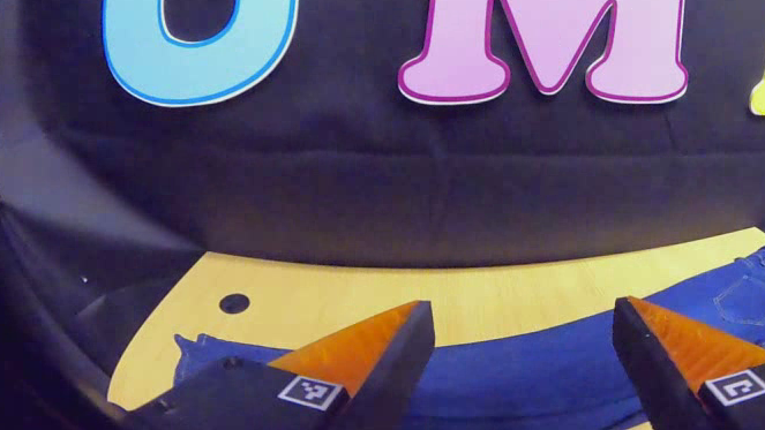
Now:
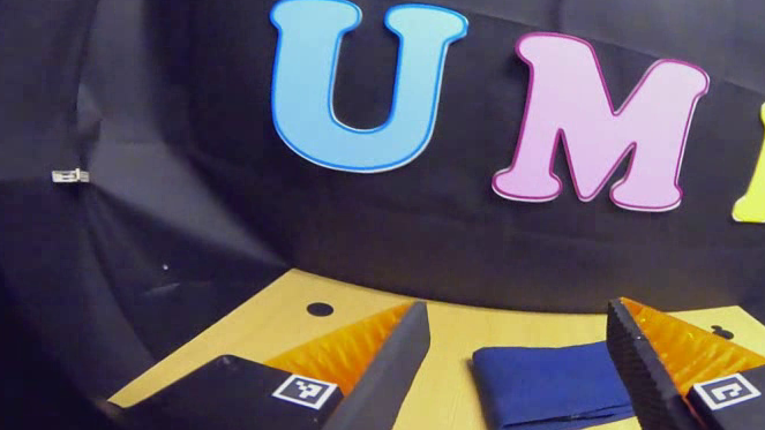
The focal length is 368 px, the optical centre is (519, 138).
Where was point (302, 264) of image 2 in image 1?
[215, 245]
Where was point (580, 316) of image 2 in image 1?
[567, 264]
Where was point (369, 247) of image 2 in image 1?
[266, 210]
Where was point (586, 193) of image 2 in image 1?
[549, 81]
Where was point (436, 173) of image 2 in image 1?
[318, 87]
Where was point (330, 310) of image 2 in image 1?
[247, 303]
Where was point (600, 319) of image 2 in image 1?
[592, 271]
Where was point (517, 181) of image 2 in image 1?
[436, 74]
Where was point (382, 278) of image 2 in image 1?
[304, 248]
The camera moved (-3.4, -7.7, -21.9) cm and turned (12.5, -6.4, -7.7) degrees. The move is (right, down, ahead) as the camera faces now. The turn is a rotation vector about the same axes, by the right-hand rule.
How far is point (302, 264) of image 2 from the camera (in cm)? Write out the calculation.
In image 1: (215, 245)
Lens distortion: too large to triangulate
Depth by eye ~ 66.8 cm
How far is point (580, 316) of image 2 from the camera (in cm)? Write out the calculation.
In image 1: (567, 264)
Lens distortion: too large to triangulate
Depth by eye ~ 73.4 cm
